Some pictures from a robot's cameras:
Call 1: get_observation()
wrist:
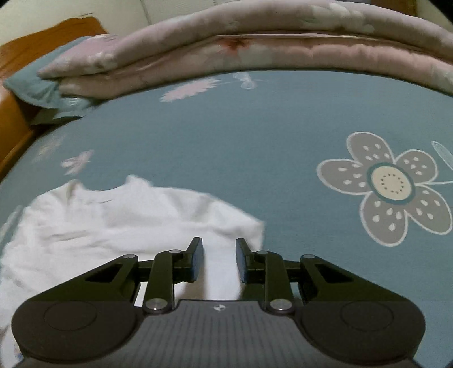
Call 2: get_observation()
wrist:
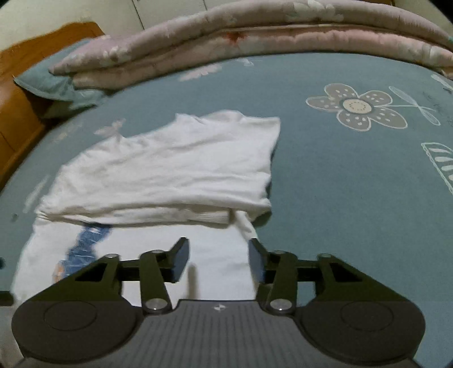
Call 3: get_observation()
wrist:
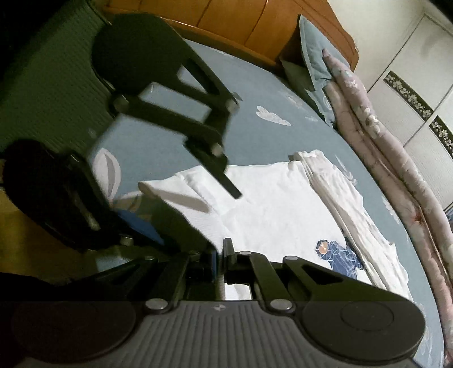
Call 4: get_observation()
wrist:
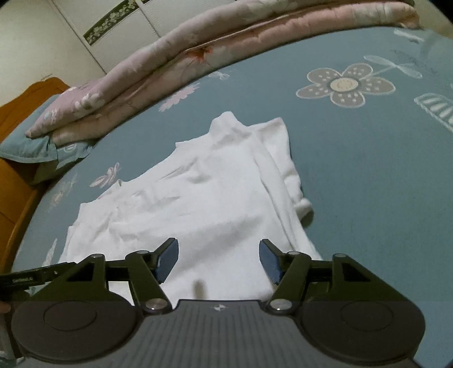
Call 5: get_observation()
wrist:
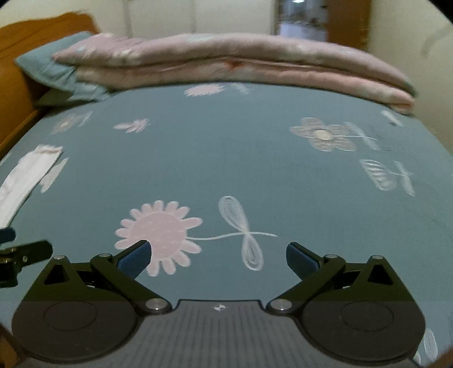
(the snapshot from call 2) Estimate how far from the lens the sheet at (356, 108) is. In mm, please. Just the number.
267
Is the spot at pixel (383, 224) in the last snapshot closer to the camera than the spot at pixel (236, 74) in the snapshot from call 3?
yep
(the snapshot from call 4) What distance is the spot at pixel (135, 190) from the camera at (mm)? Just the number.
318
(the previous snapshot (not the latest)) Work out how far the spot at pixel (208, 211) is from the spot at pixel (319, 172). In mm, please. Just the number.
123
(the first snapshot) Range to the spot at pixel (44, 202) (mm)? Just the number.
293
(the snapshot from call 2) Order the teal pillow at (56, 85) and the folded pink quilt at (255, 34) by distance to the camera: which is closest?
folded pink quilt
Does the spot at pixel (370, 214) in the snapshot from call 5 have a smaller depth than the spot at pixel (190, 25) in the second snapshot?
yep
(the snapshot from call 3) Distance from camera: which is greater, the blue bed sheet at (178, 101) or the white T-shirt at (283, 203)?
blue bed sheet
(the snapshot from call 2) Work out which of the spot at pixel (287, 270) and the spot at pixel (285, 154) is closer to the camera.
spot at pixel (287, 270)
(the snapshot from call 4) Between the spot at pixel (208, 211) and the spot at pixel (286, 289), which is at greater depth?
spot at pixel (208, 211)
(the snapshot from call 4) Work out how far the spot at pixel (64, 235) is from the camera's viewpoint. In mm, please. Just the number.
410
